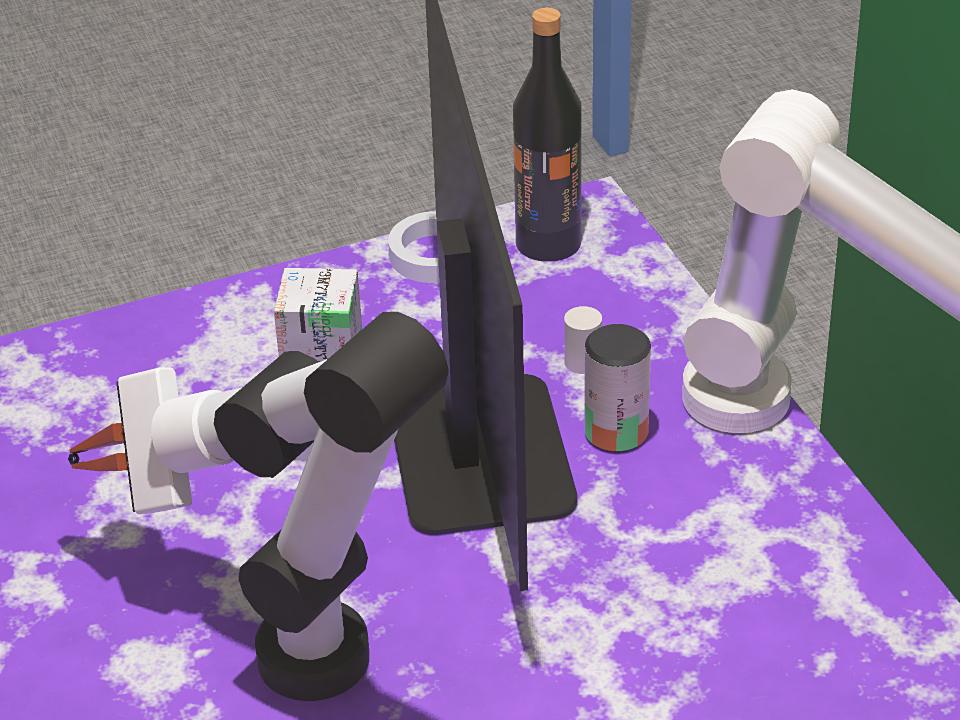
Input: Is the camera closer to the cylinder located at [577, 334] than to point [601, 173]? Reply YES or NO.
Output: YES
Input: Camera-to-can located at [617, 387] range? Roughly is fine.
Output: I'd say 7 ft.
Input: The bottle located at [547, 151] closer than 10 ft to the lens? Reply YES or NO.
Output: YES
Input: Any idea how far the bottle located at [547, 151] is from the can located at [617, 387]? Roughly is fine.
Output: It's about 1 ft.
